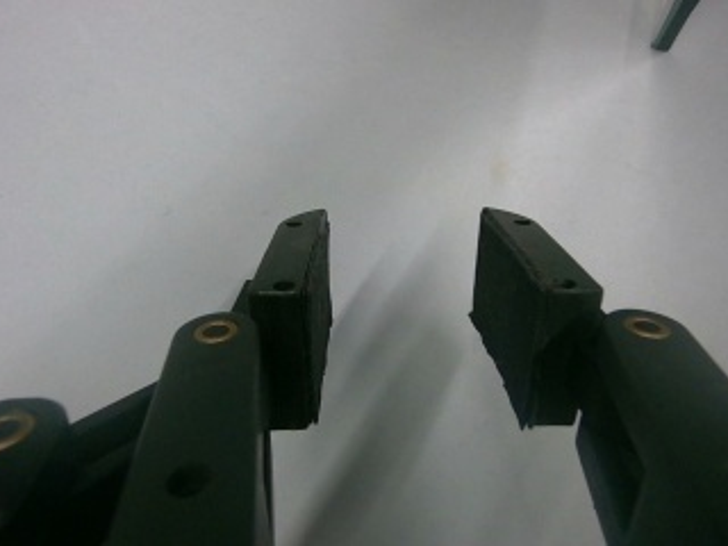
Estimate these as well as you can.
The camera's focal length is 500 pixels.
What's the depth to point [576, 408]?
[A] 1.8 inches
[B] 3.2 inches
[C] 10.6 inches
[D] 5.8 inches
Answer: [B] 3.2 inches
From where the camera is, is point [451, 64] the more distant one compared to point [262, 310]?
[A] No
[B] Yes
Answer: [B] Yes
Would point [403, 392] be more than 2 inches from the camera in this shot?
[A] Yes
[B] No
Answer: [A] Yes
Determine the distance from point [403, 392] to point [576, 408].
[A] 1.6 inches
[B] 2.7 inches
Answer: [A] 1.6 inches
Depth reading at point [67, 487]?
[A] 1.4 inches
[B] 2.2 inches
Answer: [B] 2.2 inches
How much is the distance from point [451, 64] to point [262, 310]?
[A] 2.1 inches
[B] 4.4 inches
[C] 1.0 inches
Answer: [B] 4.4 inches
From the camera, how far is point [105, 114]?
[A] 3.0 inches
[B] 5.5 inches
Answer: [B] 5.5 inches
